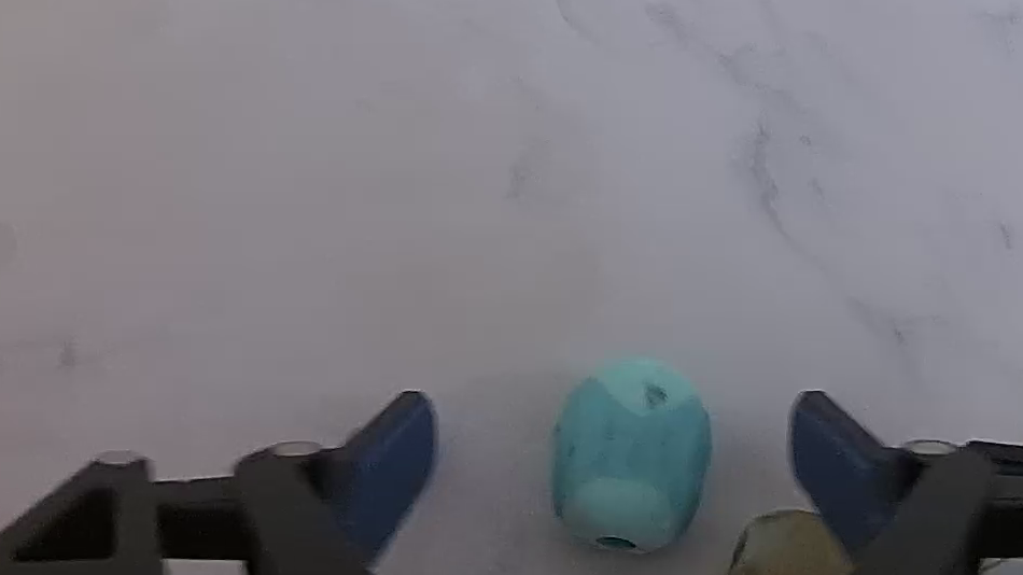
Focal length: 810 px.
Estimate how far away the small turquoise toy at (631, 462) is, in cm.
16.1
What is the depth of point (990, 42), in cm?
26.1
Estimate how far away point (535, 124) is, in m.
0.221
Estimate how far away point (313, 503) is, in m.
0.088
